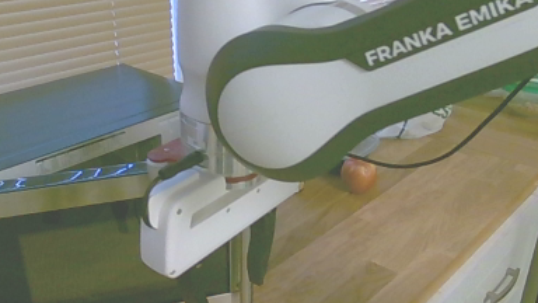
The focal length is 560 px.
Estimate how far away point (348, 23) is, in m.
0.379
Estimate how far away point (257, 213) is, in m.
0.543
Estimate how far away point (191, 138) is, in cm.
47.6
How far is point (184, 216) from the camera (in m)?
0.456
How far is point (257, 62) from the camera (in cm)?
32.8
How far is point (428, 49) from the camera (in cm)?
29.2
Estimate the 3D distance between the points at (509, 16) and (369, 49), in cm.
6.8
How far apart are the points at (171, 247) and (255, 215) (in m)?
0.113
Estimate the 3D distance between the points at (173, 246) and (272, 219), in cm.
15.7
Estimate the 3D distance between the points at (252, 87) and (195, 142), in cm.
15.3
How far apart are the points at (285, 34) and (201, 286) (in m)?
0.277
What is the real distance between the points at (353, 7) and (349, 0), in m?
0.014
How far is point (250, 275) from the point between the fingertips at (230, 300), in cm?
4.1
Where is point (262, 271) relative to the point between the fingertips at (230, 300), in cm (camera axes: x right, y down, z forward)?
3.5, -2.8, 1.2
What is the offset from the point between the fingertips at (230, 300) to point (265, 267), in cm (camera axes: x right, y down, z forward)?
3.8, -3.3, 1.3
